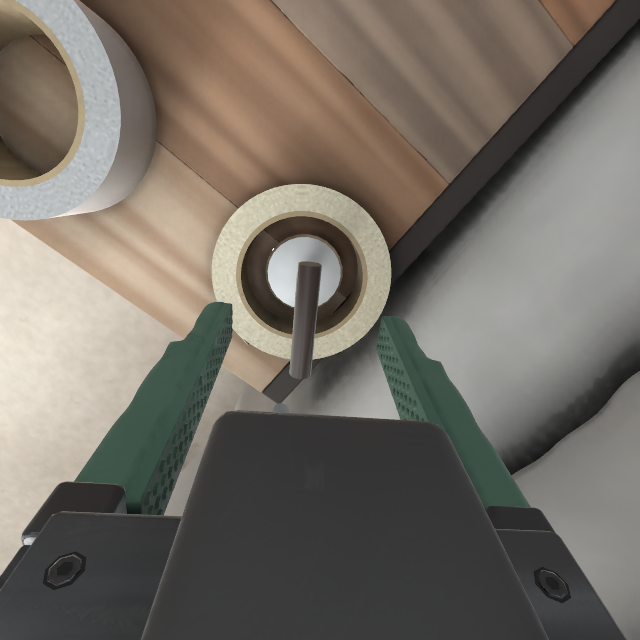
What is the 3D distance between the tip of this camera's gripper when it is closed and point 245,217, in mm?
92

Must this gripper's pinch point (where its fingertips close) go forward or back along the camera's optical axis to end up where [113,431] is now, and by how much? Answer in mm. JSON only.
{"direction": "back", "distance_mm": 82}

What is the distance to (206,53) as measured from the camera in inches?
8.48

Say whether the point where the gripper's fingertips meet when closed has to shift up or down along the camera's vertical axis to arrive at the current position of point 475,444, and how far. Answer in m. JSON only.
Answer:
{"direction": "down", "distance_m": 0.028}

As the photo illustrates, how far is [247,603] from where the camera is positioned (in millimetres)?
29

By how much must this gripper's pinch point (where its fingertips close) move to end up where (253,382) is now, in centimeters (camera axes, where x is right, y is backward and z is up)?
(-4.5, -12.1, -4.5)

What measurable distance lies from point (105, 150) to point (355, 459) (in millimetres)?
207

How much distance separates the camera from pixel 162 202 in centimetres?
24.2

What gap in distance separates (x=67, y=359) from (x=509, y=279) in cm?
87.6

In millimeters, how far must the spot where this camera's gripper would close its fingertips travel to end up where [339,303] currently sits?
105

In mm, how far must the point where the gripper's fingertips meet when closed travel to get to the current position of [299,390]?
208

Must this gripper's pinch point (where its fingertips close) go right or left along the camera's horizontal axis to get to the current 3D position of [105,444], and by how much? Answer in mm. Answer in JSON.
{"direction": "left", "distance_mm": 41}

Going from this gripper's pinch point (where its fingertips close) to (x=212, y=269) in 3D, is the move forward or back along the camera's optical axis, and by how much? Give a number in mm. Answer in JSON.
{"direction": "forward", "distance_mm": 64}

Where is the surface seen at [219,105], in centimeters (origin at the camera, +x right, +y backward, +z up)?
(-6.0, -22.5, 12.7)

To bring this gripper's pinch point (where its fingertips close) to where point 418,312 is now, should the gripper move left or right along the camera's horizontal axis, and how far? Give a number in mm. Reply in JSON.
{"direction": "right", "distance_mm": 72}

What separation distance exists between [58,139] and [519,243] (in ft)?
0.93

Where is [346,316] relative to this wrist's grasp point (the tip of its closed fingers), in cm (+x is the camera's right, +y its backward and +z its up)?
(2.3, -7.8, 0.5)

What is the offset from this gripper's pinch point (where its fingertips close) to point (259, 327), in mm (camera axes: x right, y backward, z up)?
(-33, -78, -2)

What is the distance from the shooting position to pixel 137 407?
3.75 inches

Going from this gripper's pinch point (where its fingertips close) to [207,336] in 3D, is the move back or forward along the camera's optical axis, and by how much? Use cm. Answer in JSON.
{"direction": "back", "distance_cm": 3.5}
